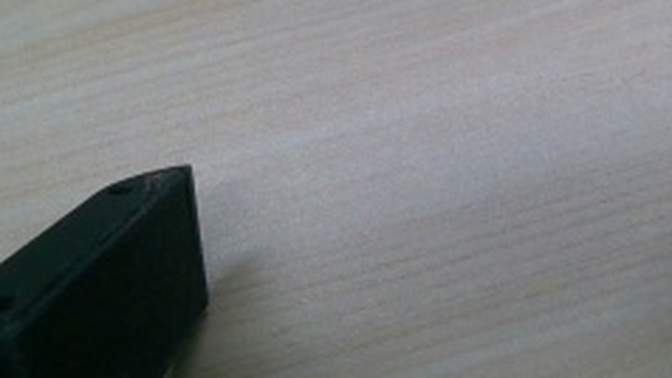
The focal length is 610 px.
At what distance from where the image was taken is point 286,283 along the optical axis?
102 millimetres

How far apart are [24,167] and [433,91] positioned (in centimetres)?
7.5

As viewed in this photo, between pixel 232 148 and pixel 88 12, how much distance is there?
0.047 meters

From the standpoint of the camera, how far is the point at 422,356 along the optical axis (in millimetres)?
93

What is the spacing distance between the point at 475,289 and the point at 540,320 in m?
0.011

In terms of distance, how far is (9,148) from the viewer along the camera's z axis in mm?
122

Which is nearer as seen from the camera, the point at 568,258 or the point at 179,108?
the point at 568,258

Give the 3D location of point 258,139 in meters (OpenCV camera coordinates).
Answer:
(-0.013, -0.009, 0.114)

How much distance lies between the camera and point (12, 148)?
122 millimetres

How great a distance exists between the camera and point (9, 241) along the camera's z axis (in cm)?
11.4

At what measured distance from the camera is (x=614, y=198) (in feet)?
0.320

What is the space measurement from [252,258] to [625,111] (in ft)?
0.231

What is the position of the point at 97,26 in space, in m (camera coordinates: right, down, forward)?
(-0.048, -0.033, 0.131)

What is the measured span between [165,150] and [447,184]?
0.169ft

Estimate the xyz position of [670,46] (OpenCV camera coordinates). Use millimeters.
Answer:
(64, -27, 108)

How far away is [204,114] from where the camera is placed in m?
0.118

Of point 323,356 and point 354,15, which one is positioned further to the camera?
point 354,15

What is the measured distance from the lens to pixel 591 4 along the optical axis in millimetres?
115

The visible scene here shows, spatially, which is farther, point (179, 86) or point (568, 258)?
point (179, 86)

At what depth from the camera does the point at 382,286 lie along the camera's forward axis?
9.8 cm

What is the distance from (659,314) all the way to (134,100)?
0.100 meters
